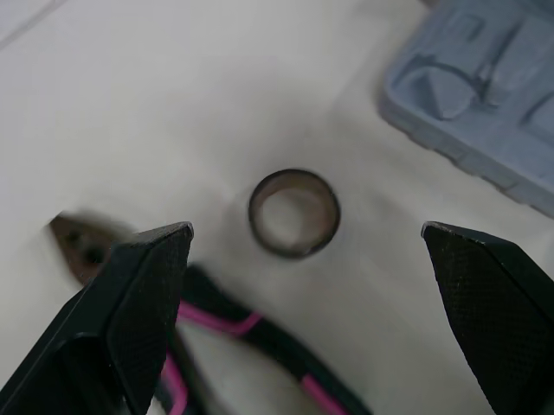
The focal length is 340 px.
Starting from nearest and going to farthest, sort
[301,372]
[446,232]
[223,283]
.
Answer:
1. [446,232]
2. [301,372]
3. [223,283]

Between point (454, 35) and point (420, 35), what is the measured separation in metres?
0.025

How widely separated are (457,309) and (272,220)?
90 mm

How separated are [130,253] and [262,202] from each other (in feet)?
0.308

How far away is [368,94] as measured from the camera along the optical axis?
18.1cm

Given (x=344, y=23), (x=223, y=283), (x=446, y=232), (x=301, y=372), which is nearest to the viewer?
(x=446, y=232)

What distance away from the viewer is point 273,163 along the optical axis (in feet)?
0.552

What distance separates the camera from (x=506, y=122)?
169 millimetres

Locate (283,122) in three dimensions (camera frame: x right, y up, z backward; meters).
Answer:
(0.003, 0.043, -0.176)

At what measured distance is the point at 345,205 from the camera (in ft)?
0.524

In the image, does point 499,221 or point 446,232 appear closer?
point 446,232

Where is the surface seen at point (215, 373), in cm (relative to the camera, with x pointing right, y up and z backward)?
(-2.5, -6.9, -13.7)

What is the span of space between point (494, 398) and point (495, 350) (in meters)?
0.010

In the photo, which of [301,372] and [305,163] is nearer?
[301,372]

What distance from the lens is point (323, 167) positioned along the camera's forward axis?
16.7 centimetres

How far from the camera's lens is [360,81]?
18.4 centimetres

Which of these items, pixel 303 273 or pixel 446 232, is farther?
pixel 303 273

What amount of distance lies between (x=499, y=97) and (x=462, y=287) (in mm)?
136

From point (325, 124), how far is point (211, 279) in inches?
3.77

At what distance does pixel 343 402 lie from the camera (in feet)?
0.406

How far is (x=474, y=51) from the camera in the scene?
18.2 cm

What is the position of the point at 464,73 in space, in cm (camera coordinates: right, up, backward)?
(9.7, 6.8, -17.5)

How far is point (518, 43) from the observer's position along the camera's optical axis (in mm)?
182
